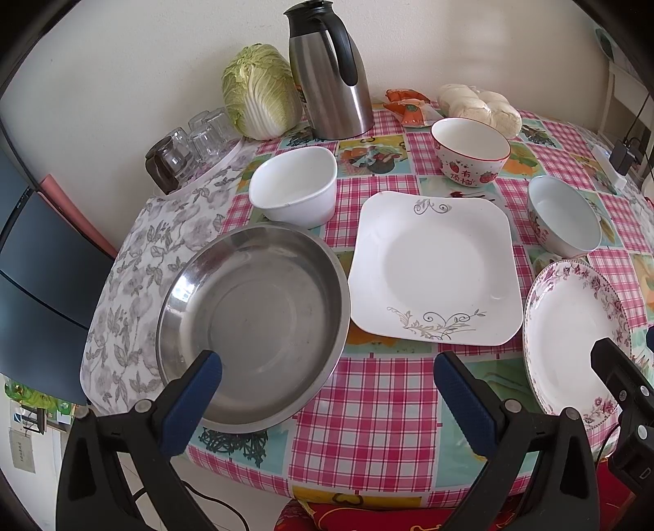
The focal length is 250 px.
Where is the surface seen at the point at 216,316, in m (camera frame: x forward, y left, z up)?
(0.281, 0.132, -0.043)

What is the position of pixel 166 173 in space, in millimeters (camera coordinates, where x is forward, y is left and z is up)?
(433, 349, 236)

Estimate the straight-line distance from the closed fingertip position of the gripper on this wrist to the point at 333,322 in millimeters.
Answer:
103

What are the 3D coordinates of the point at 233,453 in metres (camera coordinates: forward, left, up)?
(0.188, 0.089, -0.166)

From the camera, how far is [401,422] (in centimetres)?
17.9

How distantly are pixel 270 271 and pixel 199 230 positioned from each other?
176 millimetres

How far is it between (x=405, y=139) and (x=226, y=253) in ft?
1.110

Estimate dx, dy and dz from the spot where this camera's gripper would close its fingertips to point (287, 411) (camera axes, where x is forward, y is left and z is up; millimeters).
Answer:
(49, 30, -69)

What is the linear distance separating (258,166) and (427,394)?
443 mm

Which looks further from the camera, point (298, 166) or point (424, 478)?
point (298, 166)

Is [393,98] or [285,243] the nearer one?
[285,243]

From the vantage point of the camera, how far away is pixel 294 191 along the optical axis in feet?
1.130

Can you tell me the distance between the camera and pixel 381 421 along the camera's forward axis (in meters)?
0.183

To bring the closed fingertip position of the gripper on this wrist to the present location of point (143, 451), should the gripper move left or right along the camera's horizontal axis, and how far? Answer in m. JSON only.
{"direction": "left", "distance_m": 0.049}

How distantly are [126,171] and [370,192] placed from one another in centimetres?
94.5

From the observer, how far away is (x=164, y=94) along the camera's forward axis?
1.446ft

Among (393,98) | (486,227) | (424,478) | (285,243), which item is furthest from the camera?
(393,98)

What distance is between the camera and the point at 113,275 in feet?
1.332

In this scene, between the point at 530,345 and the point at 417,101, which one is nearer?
the point at 530,345

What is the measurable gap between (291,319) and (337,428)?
119 mm

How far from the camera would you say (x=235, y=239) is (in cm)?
29.8

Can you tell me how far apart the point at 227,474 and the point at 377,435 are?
15.6cm

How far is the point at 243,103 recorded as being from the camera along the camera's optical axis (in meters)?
0.356

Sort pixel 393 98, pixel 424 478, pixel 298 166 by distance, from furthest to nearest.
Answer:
pixel 393 98 → pixel 298 166 → pixel 424 478

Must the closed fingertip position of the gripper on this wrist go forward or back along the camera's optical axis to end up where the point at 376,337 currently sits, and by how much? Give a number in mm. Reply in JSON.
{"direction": "forward", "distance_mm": 96}

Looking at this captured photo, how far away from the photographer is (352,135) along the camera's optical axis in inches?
15.72

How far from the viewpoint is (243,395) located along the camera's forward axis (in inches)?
8.82
